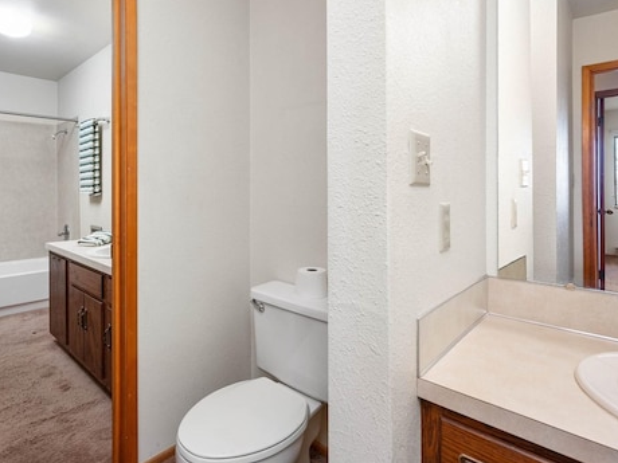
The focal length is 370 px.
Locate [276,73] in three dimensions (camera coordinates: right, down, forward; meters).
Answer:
(-0.16, -0.77, 1.75)

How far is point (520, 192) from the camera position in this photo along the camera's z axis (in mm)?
1288

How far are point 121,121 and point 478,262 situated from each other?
1384 millimetres

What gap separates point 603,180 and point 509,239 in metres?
0.31

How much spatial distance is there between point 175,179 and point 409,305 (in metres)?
1.17

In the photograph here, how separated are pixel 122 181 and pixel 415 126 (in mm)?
1137

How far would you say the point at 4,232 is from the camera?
3659 millimetres

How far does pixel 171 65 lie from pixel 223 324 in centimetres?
122

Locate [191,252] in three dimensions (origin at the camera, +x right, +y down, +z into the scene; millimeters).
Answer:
(-540, 95, 1655)

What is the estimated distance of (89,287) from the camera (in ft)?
6.80

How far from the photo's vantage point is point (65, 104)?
375 centimetres

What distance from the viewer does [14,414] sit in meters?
1.94

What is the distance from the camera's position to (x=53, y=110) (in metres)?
3.86

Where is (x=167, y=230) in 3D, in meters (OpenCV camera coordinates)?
(-0.62, -0.01, 1.55)

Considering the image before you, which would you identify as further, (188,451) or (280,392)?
(280,392)

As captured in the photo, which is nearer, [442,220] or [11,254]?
[442,220]

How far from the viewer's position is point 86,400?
6.84 ft

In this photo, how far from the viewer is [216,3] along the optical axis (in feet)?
5.51

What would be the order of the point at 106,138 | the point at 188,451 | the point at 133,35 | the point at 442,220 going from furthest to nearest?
1. the point at 106,138
2. the point at 133,35
3. the point at 188,451
4. the point at 442,220

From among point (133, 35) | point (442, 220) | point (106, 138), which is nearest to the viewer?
point (442, 220)

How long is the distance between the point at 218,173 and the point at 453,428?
1369mm

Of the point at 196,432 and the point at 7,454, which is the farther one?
the point at 7,454

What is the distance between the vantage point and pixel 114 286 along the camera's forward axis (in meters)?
1.43
